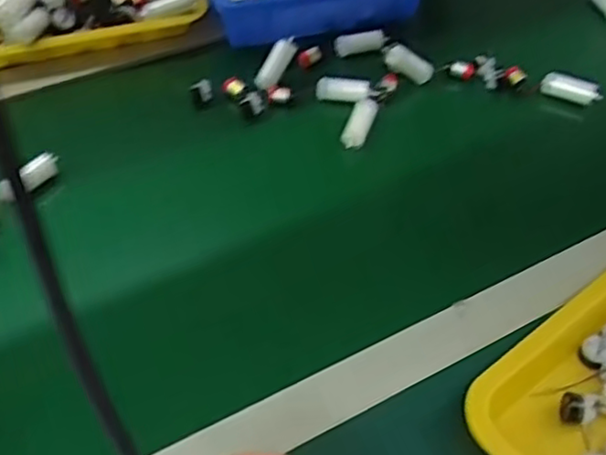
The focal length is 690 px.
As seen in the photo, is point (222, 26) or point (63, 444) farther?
point (222, 26)

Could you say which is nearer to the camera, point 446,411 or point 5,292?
point 446,411

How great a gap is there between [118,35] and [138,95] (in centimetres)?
8.2

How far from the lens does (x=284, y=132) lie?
0.667 m

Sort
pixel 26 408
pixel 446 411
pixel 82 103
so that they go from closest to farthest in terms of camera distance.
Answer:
pixel 446 411 → pixel 26 408 → pixel 82 103

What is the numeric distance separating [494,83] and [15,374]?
53.9cm

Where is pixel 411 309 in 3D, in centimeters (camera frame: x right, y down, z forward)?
(8.7, 6.5, 54.7)

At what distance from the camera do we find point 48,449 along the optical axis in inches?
20.97

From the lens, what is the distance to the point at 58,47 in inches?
28.01

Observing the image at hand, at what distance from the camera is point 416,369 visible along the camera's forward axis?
1.658 feet

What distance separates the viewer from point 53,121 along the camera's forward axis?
2.193ft

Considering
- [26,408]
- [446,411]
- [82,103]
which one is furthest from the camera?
[82,103]

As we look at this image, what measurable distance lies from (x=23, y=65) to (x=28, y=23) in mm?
42

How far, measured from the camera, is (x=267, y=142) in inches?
26.06

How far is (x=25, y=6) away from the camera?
27.21 inches

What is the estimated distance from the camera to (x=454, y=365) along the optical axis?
1.666 feet

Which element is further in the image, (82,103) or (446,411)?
(82,103)

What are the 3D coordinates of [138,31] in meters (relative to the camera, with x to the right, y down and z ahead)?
(-0.175, -0.209, 0.735)

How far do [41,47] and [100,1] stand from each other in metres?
0.078

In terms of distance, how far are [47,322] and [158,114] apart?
240mm

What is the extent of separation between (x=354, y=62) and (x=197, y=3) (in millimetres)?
179

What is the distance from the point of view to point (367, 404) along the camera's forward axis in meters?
0.492

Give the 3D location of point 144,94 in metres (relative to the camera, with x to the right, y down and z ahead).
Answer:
(-0.161, -0.135, 0.701)
